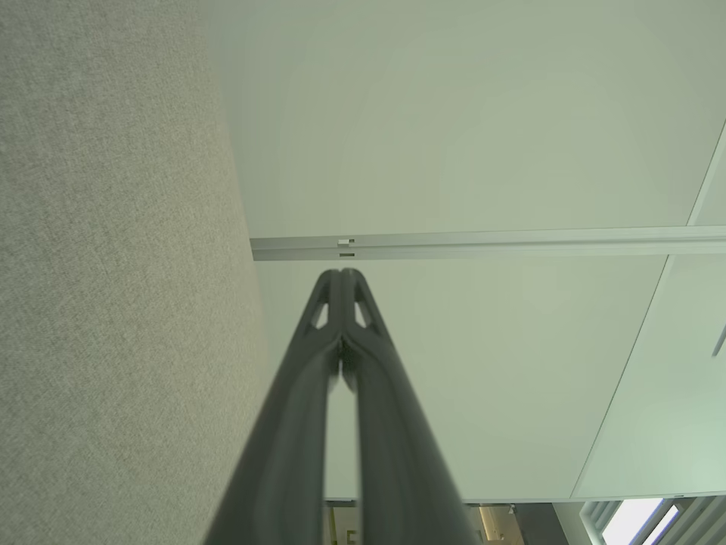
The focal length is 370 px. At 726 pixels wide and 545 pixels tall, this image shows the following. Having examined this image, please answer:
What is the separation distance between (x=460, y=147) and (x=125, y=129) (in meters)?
0.648

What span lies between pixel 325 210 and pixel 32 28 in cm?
65.3

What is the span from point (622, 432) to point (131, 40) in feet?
4.972

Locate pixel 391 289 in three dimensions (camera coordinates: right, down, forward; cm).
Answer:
(7.0, 4.0, 91.4)

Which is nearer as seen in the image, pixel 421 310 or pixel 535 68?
pixel 535 68

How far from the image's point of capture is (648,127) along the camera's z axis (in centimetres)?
73.6

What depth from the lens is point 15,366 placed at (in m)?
0.145

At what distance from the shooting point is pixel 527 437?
119.3 cm

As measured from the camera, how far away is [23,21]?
0.469ft

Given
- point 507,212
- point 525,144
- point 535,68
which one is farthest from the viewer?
point 507,212

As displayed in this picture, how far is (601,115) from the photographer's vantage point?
0.722m

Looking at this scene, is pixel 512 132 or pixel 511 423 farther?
pixel 511 423

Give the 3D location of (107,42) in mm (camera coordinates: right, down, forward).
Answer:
(-153, -138, 199)

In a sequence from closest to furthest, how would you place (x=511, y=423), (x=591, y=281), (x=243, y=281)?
1. (x=243, y=281)
2. (x=591, y=281)
3. (x=511, y=423)

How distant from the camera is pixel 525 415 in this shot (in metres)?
1.145

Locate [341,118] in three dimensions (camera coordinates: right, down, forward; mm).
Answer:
(-40, -300, 704)

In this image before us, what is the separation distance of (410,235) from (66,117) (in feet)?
2.339

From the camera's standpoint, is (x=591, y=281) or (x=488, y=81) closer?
(x=488, y=81)

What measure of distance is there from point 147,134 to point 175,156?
0.037 metres

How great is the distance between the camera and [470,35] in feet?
2.113

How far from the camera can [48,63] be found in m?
0.157

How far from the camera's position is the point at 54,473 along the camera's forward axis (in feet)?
0.544

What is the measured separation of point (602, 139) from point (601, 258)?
280 mm
